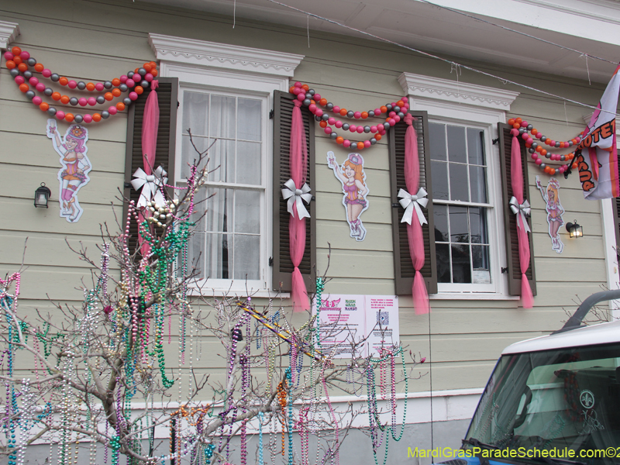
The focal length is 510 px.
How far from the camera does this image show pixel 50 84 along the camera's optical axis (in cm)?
472

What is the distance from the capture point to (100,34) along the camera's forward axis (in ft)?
16.3

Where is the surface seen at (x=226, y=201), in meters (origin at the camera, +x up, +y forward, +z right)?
(0.32, 5.20, -0.85)

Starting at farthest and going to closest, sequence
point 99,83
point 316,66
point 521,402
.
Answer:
point 316,66, point 99,83, point 521,402

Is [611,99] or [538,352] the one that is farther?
[611,99]

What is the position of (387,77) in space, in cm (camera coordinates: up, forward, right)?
(180, 594, 90)

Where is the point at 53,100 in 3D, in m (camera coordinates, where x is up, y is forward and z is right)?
(1.23, 4.71, -2.39)

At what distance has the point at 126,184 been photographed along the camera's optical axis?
4.73m

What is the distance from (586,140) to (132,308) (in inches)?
212

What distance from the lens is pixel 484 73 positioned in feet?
19.7

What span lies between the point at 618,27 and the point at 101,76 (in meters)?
6.02

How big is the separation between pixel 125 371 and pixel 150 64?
330cm

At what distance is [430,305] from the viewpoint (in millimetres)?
5579

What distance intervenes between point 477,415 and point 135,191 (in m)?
3.53

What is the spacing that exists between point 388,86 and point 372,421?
3693mm

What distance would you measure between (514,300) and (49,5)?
5.83 meters

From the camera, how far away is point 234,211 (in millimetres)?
5202

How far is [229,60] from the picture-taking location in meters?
5.26

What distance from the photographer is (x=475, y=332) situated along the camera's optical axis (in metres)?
5.72

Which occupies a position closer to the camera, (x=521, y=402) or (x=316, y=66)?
(x=521, y=402)

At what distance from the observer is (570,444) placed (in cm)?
220

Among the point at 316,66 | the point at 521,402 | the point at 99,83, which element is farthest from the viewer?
the point at 316,66

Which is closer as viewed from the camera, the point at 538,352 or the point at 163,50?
the point at 538,352
